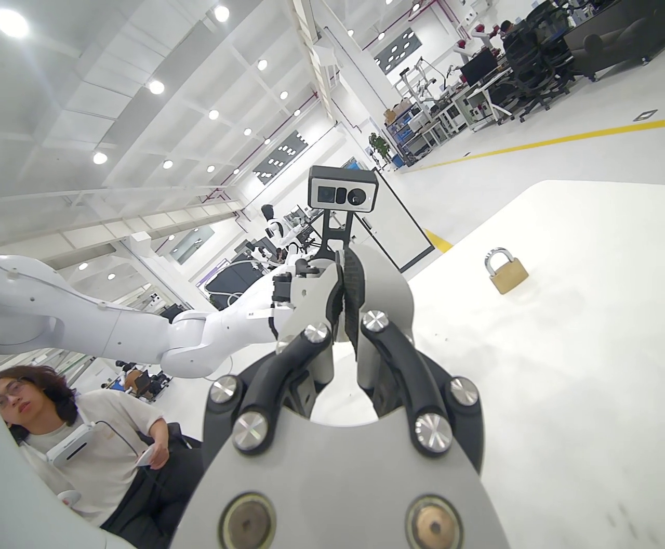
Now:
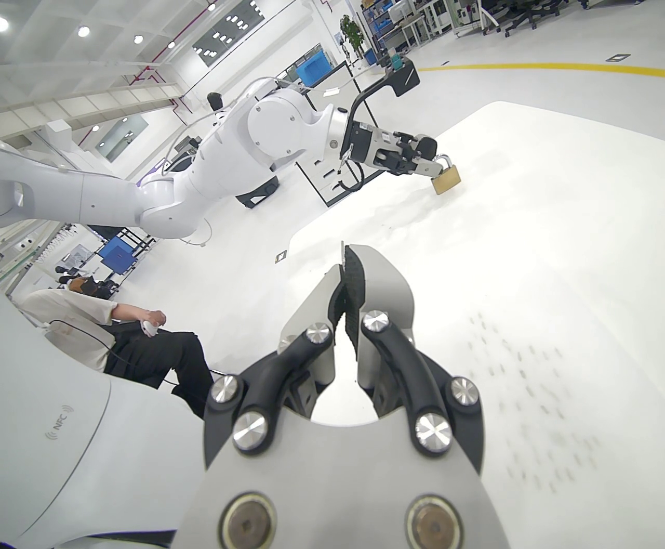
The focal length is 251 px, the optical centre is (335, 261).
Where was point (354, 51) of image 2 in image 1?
[383, 158]
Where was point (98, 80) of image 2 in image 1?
[177, 201]
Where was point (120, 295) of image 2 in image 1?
[170, 389]
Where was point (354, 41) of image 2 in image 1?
[382, 150]
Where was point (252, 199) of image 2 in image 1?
hidden
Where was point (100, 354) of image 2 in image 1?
[131, 467]
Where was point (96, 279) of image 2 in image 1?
[150, 374]
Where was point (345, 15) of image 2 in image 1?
[372, 133]
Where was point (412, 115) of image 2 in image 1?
[446, 202]
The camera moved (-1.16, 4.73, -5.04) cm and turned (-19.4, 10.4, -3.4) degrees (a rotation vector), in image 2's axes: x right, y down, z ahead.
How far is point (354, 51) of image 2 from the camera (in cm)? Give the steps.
In image 1: (383, 158)
Lens distortion: small
Corrected for the turn = (383, 158) rotated by (19.4, -10.4, 3.4) degrees = (352, 44)
Parallax in y = 44 − 51 = -7 px, too small to triangulate
Estimated depth ≈ 518.3 cm
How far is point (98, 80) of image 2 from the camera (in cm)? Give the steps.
In image 1: (177, 201)
Lens distortion: too large to triangulate
Estimated depth ≈ 415.0 cm
